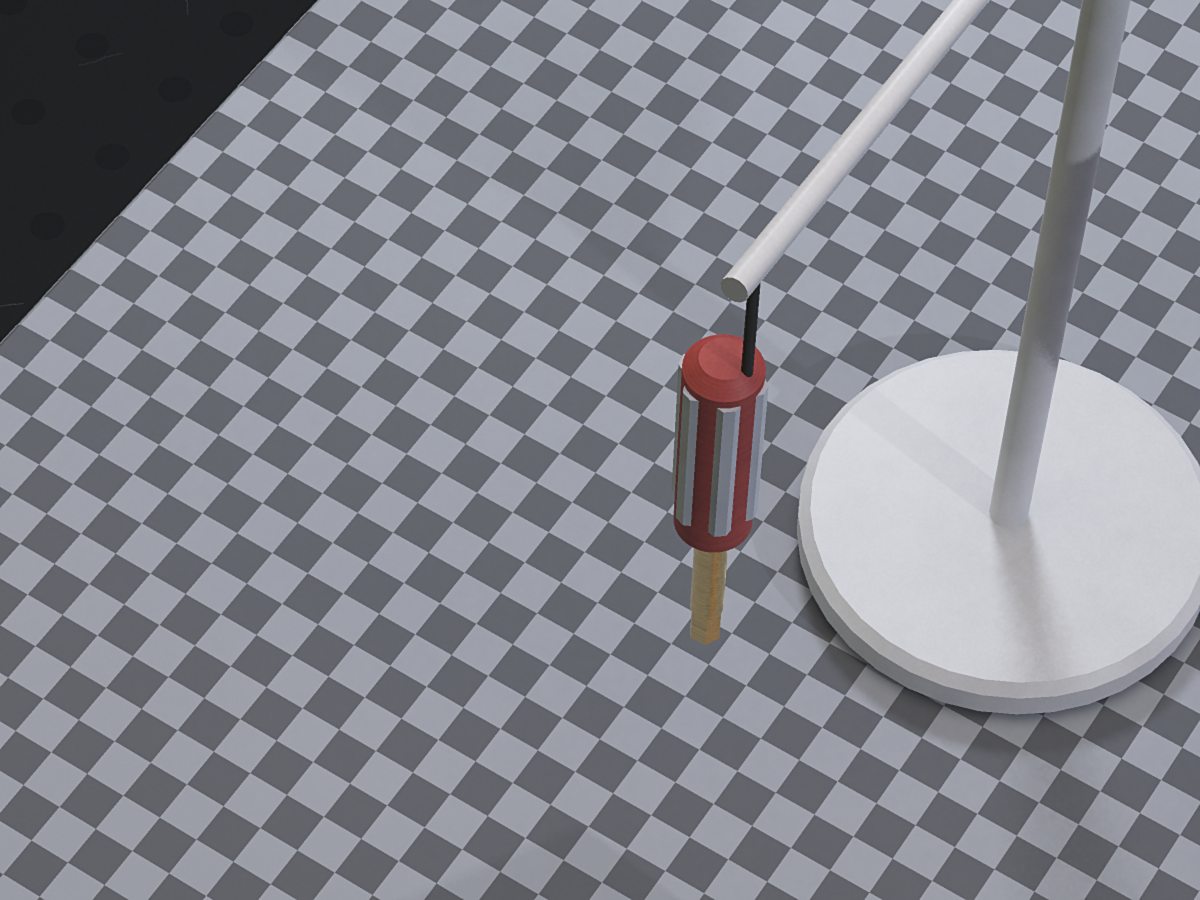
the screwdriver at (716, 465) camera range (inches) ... 27.6
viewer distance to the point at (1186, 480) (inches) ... 39.2
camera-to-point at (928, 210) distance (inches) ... 41.9
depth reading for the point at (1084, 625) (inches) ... 38.1
